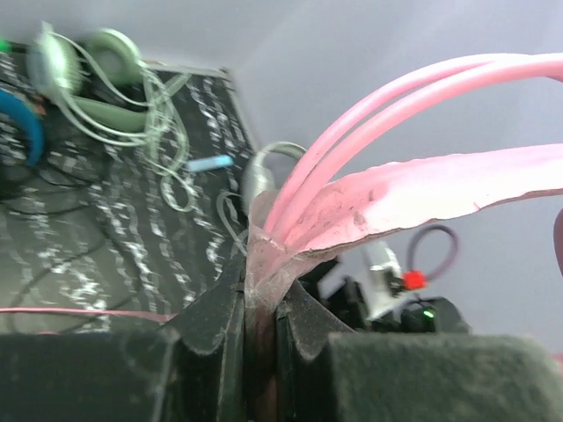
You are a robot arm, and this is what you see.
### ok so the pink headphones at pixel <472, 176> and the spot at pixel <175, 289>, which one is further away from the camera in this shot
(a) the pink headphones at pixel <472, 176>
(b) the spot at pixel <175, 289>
b

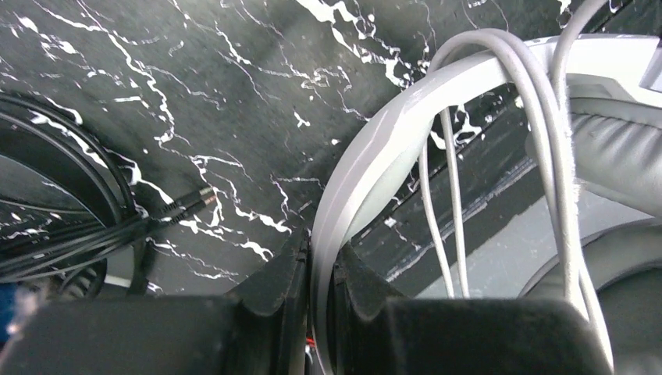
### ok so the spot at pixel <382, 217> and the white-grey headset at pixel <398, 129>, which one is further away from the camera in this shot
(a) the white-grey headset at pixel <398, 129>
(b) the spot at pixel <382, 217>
b

